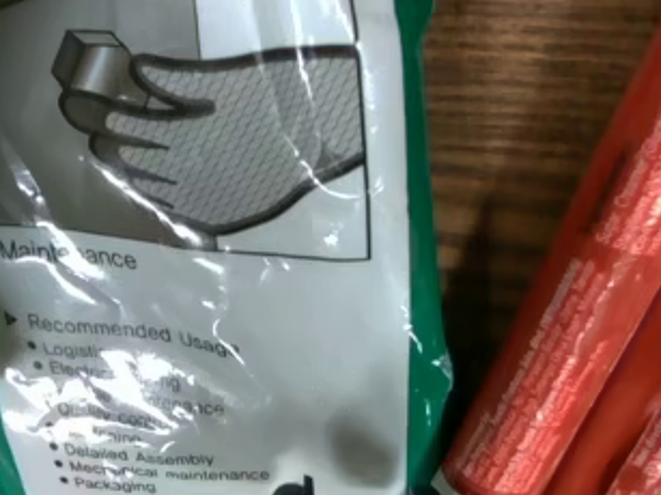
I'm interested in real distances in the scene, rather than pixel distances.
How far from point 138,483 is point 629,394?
72 millimetres

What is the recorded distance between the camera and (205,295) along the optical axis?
0.281 ft

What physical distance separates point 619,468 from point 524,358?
0.02 meters

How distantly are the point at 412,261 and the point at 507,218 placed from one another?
1.7 cm

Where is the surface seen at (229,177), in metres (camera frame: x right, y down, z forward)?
(-0.011, -0.008, 0.077)

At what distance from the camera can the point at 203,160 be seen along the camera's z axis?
7.7 cm

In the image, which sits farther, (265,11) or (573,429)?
(573,429)

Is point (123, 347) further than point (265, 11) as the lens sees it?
Yes

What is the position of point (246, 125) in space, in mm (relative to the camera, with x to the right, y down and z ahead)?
(-9, -13, 74)

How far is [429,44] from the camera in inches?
3.13

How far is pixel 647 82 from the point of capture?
72mm

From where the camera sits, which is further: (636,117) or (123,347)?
(123,347)

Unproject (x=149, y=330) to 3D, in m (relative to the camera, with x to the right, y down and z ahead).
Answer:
(-0.023, 0.011, 0.091)

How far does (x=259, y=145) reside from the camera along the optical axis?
0.244 ft

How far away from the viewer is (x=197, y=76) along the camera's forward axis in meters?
0.07

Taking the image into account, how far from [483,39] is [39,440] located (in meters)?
0.08

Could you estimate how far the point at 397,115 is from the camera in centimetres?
7.0

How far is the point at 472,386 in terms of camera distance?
0.330 ft

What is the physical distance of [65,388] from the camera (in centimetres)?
9.9
